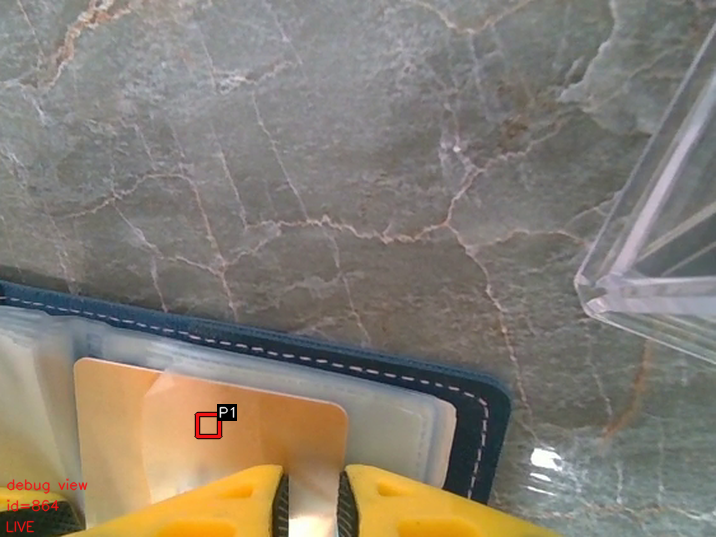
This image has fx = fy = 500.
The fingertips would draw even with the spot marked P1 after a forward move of 0.6 cm.
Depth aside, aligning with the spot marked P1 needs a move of 2.1 cm to the left and 0.9 cm up.
